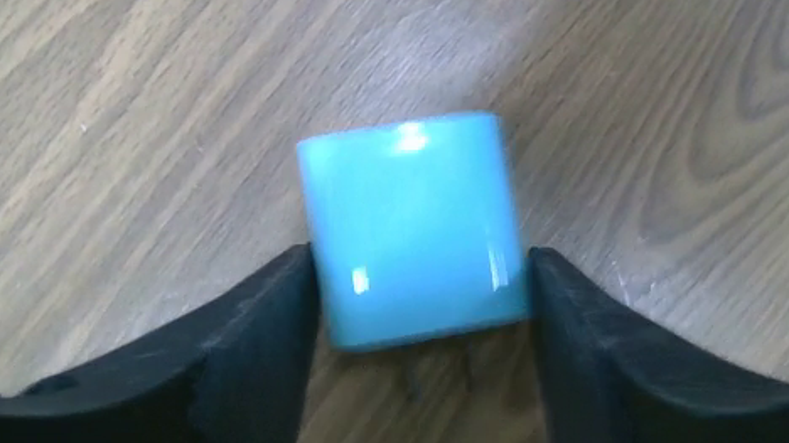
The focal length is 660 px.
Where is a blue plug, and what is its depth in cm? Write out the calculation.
Position in the image: (412, 228)
Endpoints: (396, 123), (432, 338)
Span in the image = √((432 - 396)² + (338 - 123)²) = 218 px
Real span ≈ 4.3 cm
Distance = focal length × real span / span in the image = 660 × 4.3 / 218 = 13.0 cm
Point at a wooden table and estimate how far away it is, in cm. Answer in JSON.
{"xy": [783, 26], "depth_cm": 16.7}
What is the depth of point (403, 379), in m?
0.152
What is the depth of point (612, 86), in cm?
16.2
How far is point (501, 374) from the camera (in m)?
0.153
